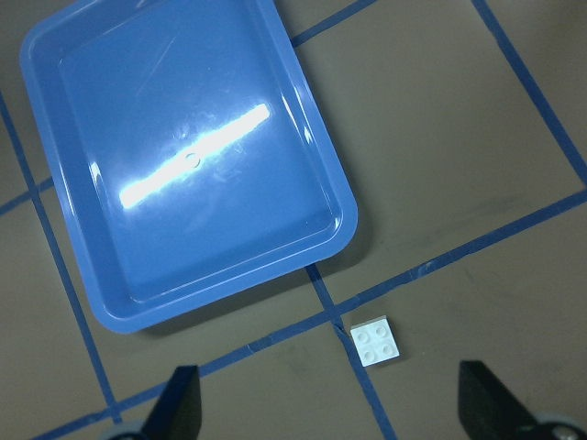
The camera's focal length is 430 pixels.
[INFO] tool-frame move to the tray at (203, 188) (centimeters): 10 left; 6 up; 27 forward
